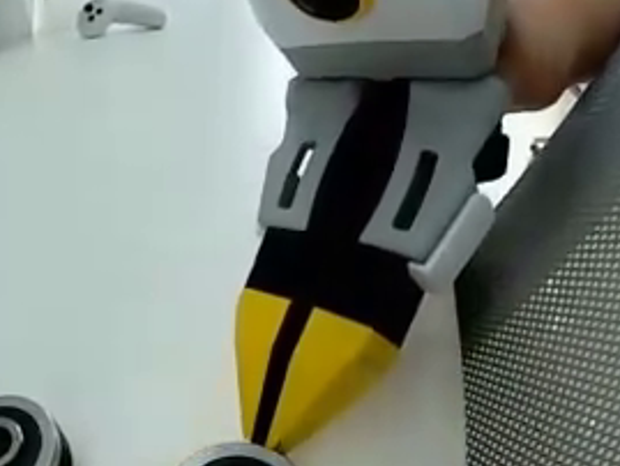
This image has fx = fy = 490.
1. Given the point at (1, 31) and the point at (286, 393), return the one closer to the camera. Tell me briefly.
the point at (286, 393)
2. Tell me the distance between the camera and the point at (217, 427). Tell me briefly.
About 15.6 cm.
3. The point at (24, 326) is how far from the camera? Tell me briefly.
I'd say 18.3 cm.
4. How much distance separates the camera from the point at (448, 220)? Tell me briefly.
Its depth is about 13.5 cm.
